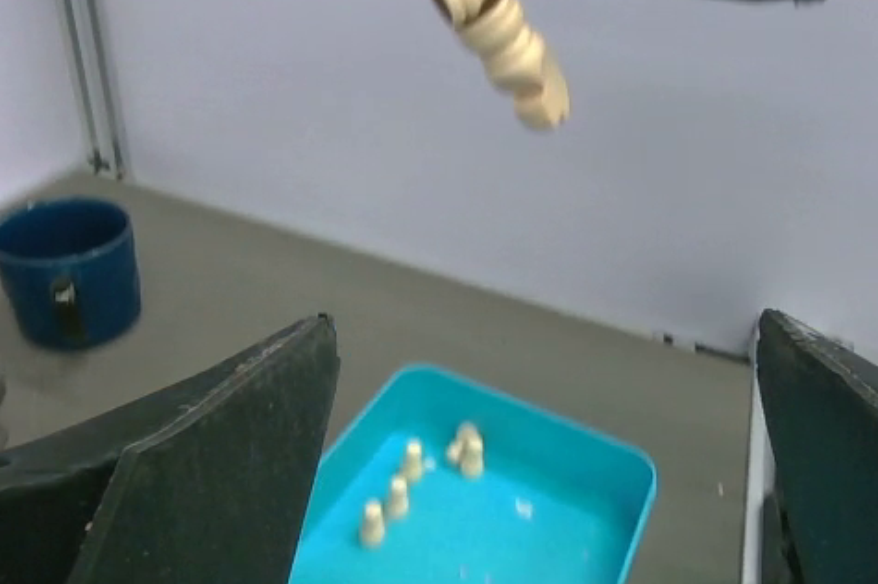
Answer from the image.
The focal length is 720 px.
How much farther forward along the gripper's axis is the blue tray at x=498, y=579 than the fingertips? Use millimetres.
Only counting the approach direction, the blue tray at x=498, y=579 is forward of the fingertip plane by 40 mm.
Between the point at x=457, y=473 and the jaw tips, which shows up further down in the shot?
In the shot, the point at x=457, y=473 appears further down.
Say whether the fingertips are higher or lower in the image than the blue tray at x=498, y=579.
In the image, the fingertips appear higher than the blue tray at x=498, y=579.
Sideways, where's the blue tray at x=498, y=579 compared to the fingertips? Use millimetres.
The lateral shift required before the jaws line up with the blue tray at x=498, y=579 is 25 mm left.
